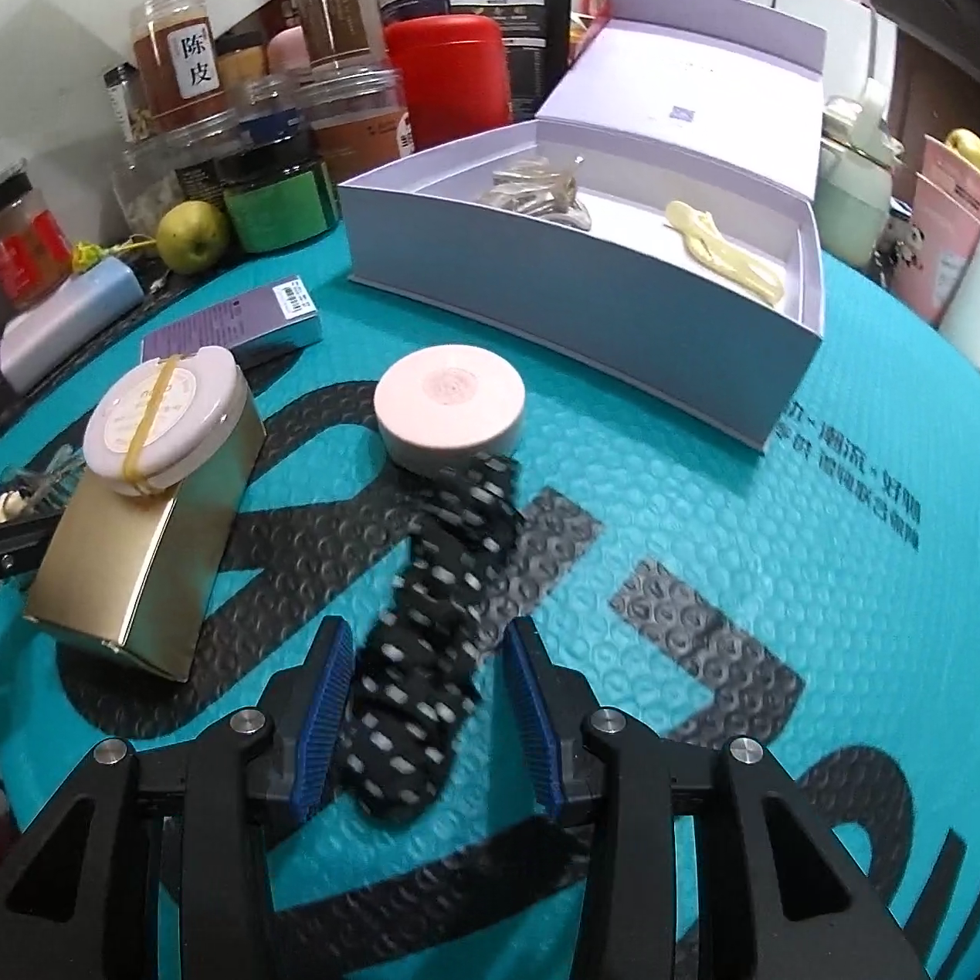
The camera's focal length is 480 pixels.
width of the black polka-dot scrunchie?
Answer:
2.6 centimetres.
Give the depth of the black polka-dot scrunchie relative to the camera.
Answer:
10.5 centimetres.
What distance is the gold box from the camera at?
Answer:
10.2 centimetres.
